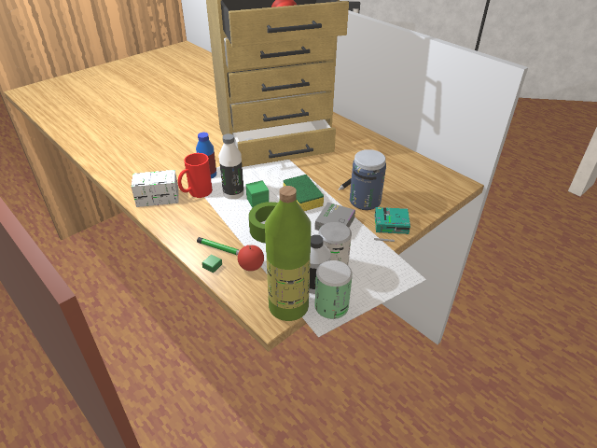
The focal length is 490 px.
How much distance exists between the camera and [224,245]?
3.933ft

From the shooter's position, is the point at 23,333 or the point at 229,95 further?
the point at 23,333

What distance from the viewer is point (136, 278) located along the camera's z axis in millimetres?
2170

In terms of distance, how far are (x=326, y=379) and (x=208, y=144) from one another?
3.156ft

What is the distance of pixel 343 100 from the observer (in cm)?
170.5

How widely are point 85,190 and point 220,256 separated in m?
1.414

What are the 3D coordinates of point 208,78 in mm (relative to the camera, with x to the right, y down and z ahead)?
(-364, -586, 1979)

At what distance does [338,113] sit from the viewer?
1.755 metres

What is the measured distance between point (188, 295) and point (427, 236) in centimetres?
103.6

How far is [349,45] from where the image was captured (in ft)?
5.170

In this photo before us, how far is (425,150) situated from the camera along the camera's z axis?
1533 millimetres

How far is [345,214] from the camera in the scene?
50.07 inches

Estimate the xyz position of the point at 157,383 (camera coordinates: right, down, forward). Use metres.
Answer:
(-0.513, 0.577, 1.775)

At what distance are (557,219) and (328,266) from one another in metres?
1.959

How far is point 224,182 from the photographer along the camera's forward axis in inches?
52.60

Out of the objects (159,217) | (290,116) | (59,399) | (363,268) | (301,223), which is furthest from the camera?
(59,399)

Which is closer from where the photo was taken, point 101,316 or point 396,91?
point 396,91
